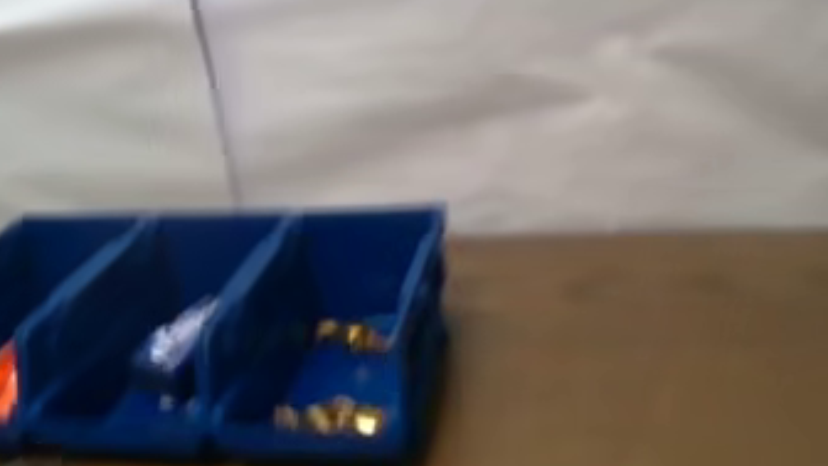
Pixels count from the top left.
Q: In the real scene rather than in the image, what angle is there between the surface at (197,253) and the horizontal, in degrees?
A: 86
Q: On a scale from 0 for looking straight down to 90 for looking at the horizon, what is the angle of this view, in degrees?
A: 65
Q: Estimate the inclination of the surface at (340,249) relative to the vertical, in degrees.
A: 5
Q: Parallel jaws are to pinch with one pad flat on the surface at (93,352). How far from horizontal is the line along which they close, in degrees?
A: 5
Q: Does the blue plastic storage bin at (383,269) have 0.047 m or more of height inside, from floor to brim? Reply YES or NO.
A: YES.
